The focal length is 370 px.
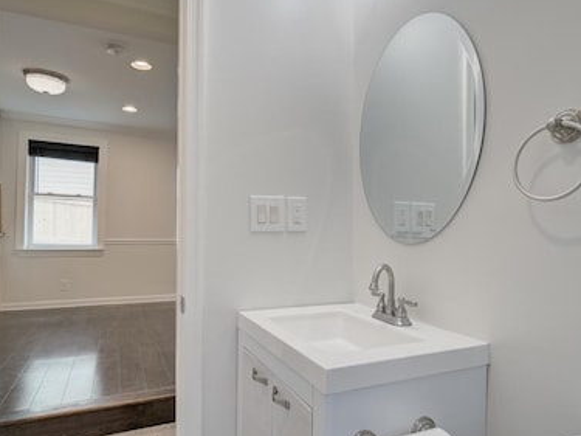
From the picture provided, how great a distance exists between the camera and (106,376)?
2.59 m

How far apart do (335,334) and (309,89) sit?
3.02 feet

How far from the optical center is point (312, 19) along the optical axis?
1.47 metres

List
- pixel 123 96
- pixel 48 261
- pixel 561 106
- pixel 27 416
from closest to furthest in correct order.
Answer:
1. pixel 561 106
2. pixel 27 416
3. pixel 123 96
4. pixel 48 261

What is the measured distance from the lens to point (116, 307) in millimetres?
4914

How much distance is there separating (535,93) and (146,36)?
2302 millimetres

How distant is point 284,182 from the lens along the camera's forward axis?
1.40 metres

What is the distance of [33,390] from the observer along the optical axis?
2.36 meters

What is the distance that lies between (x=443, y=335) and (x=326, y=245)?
565 mm

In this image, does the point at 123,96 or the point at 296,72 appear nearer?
the point at 296,72

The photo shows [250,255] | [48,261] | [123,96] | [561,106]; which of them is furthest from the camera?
[48,261]

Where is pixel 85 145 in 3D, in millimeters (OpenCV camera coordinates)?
(-2689, -947, 5025)

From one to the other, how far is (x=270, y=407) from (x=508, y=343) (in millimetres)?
637

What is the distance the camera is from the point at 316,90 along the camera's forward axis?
1.47m

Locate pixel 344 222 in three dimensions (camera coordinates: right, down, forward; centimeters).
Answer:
(22, 2, 149)

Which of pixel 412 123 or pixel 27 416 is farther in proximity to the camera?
pixel 27 416

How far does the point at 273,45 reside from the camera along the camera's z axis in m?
1.40

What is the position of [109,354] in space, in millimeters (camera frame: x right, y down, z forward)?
(-1482, 1126, 3057)

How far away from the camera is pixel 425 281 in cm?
115

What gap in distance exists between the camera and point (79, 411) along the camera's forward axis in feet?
6.82

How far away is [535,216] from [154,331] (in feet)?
12.2

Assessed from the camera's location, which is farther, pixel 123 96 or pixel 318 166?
pixel 123 96

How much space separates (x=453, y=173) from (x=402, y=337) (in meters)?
0.49
